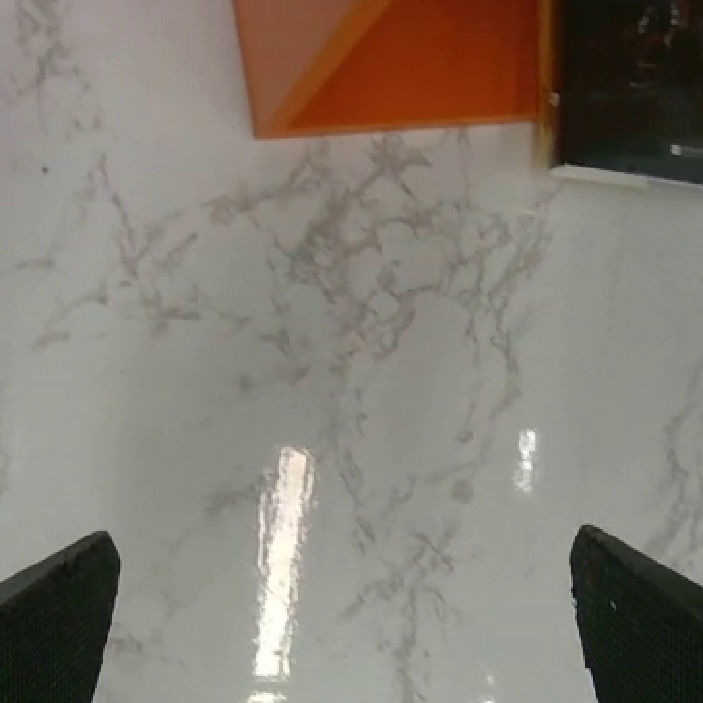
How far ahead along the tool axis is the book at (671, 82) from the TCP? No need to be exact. about 0.31m
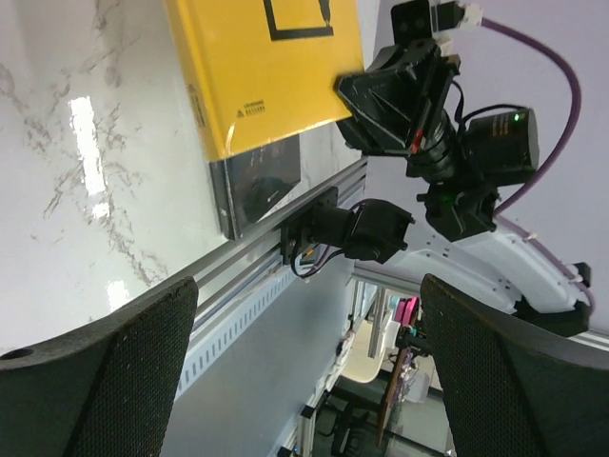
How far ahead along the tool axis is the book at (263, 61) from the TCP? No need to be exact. about 0.13m
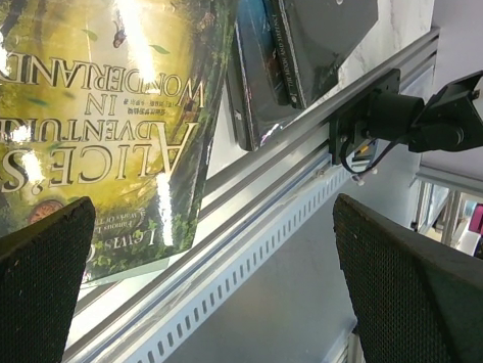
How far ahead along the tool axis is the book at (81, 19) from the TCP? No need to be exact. about 0.07m
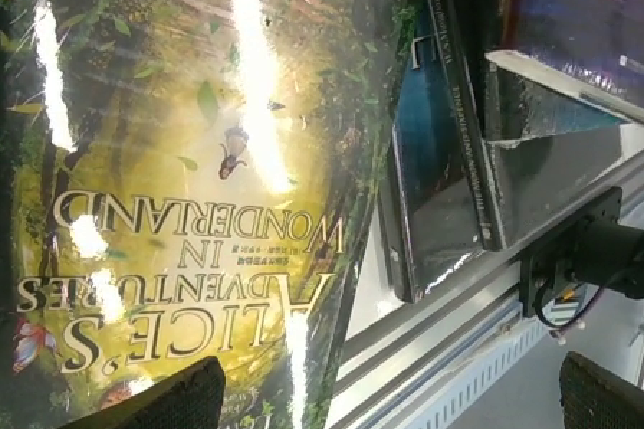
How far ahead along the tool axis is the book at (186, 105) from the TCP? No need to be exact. about 0.07m
